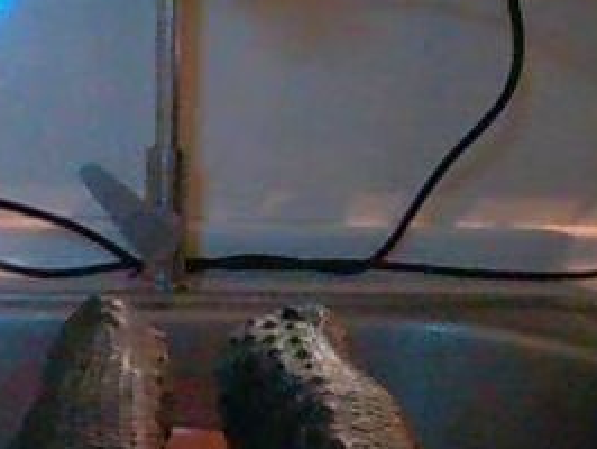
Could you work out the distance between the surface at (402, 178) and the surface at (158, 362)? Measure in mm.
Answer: 565 mm.
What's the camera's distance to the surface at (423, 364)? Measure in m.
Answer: 0.547 m.
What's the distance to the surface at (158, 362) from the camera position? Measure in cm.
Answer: 8.8 cm.
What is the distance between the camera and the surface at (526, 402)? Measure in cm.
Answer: 52.6 cm.
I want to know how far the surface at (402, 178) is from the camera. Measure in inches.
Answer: 25.4 in.
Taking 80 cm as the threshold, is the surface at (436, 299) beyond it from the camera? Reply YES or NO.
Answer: NO.
